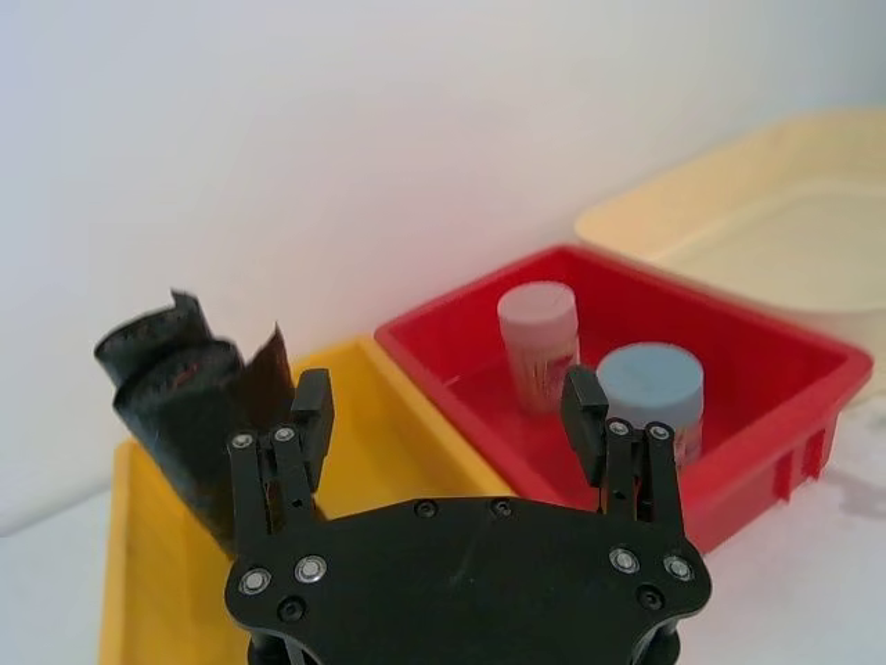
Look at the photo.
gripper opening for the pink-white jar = 4.5 cm
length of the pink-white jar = 8.5 cm
